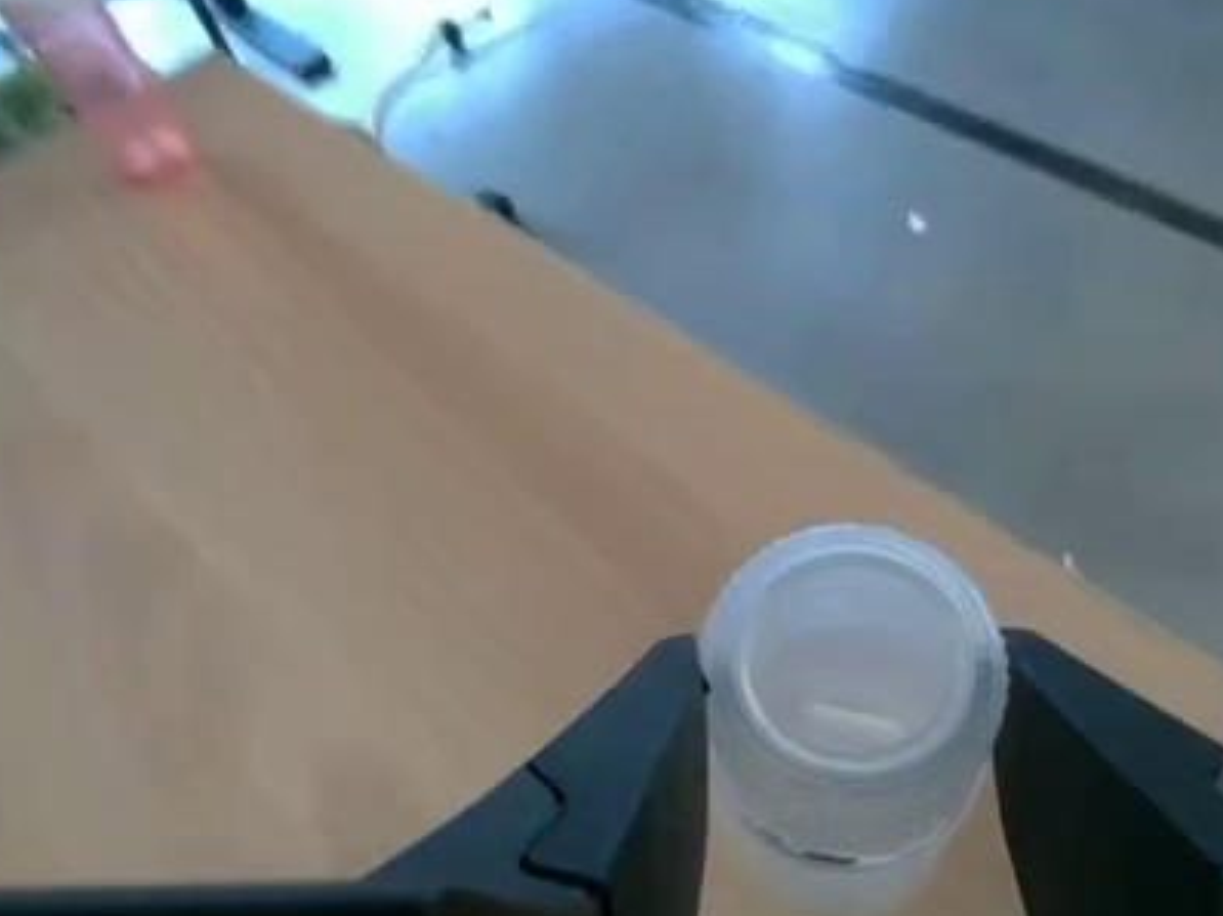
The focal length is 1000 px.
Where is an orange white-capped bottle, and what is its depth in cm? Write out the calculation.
Position in the image: (149, 149)
Edge pixels: (66, 94), (130, 46)
Size in the image = √((130 - 66)² + (94 - 46)²) = 80 px
Physical size ≈ 2.3 cm
Distance from the camera = focal length · physical size / size in the image = 1000 · 2.3 / 80 = 28.8 cm
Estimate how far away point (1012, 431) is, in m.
1.40
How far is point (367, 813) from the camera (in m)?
0.18
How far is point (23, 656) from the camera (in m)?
0.21
